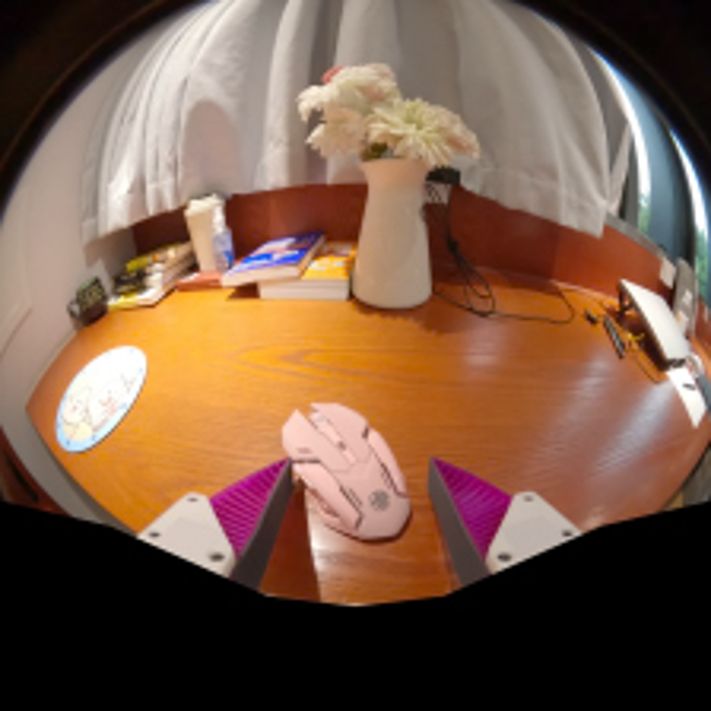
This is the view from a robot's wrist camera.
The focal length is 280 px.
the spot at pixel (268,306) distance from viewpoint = 16.7 inches
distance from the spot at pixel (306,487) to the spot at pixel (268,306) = 12.1 inches
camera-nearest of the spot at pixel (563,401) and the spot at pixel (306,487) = The spot at pixel (306,487)
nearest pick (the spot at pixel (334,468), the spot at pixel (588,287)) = The spot at pixel (334,468)
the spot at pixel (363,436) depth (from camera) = 7.3 inches
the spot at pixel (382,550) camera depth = 6.0 inches
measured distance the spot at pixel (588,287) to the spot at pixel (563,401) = 21.1 inches
